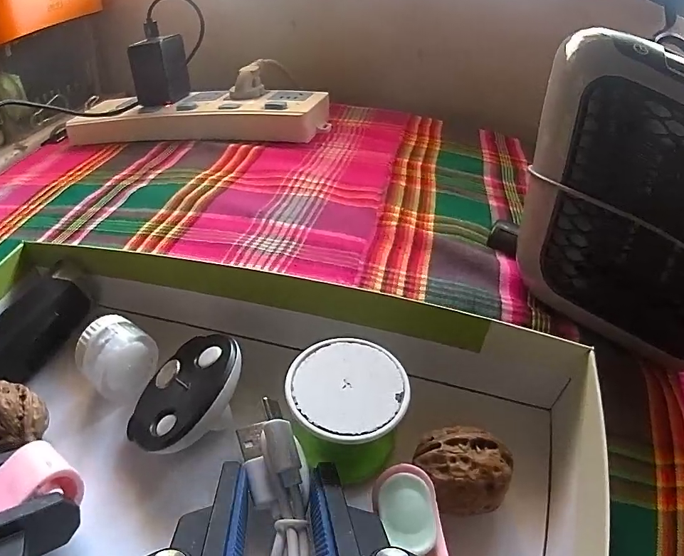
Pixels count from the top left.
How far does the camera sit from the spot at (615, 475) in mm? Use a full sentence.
The depth at the spot at (615, 475) is 129 mm.
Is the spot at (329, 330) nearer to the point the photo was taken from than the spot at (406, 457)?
no
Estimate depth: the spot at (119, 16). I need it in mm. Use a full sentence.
The range from the camera to the spot at (119, 16) is 472 mm.
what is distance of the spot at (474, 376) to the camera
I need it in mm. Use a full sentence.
From where the picture was taken, the spot at (474, 376) is about 148 mm away.
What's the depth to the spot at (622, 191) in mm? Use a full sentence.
The z-distance from the camera to the spot at (622, 191) is 144 mm.
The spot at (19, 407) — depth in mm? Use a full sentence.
From the viewpoint of this photo, the spot at (19, 407) is 110 mm away.
